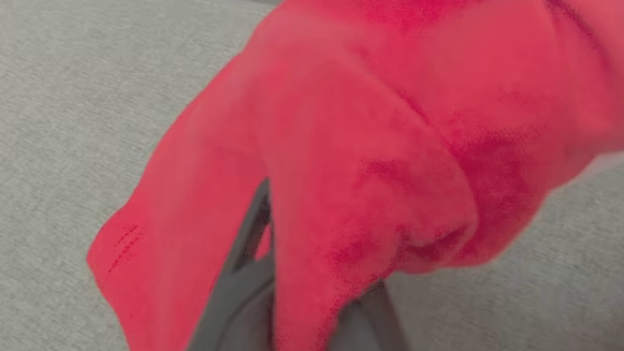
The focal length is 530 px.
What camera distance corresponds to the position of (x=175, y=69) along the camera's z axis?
0.306 m

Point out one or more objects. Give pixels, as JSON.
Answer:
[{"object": "garment", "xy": [441, 89]}]

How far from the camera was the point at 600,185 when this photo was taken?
0.710 feet

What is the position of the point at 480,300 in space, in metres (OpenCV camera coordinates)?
(0.066, 0.049, 0.214)

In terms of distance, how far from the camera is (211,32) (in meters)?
0.309

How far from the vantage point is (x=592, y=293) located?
0.201 meters

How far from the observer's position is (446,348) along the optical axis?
0.211 metres

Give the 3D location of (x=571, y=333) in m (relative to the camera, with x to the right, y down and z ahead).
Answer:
(0.094, 0.057, 0.198)

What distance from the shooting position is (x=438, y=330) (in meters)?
0.215

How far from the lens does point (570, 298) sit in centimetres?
20.3

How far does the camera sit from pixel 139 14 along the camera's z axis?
33.0 centimetres
